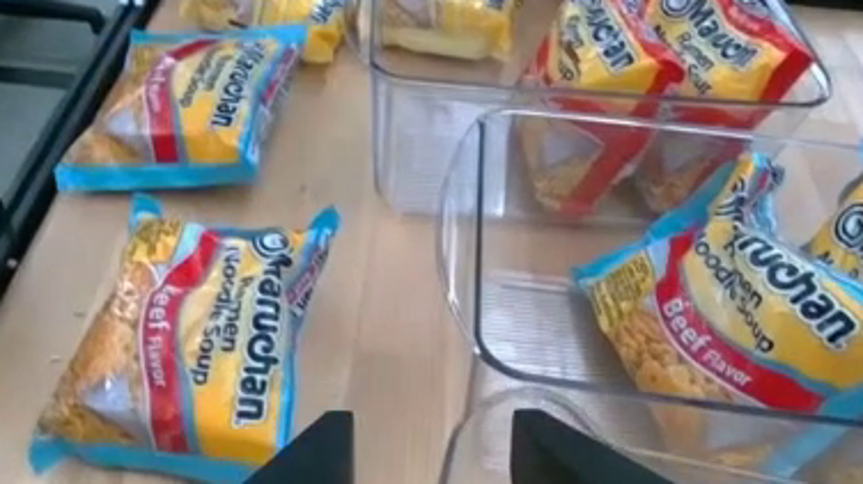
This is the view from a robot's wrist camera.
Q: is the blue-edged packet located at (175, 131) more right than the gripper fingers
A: Nope.
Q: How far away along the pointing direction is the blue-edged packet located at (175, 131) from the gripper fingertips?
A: 34.3cm.
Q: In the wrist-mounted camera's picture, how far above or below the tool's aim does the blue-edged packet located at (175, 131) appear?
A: 1.1cm up.
